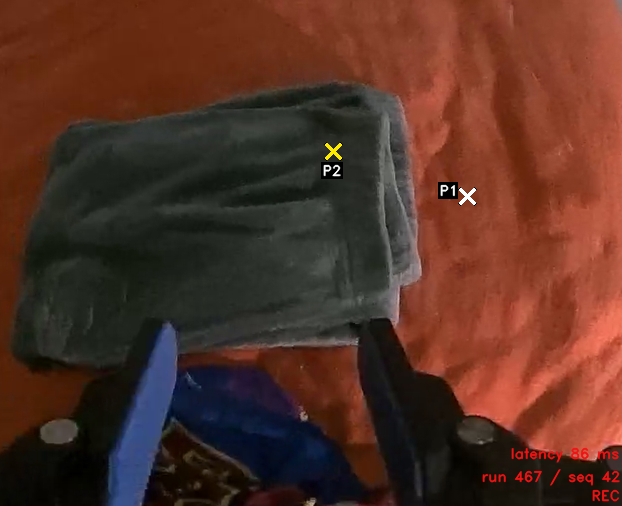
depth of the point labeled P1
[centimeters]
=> Close to 47.5 cm.
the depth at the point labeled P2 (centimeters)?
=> It's about 46.3 cm away.
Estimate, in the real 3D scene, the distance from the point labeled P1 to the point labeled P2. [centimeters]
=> roughly 13.5 cm
